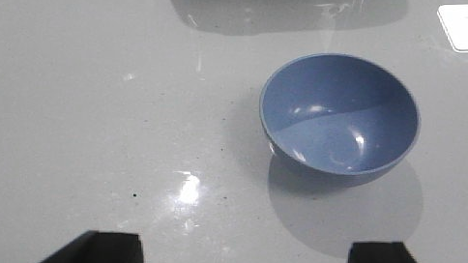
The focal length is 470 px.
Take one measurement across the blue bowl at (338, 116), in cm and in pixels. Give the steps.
Actual span ≈ 13.2 cm
Edge pixels: (261, 94), (415, 138)
Apparent span = √((415 − 261)² + (138 − 94)²) = 160 px
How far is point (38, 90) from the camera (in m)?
0.475
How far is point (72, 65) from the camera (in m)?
0.496
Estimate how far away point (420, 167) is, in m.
0.433
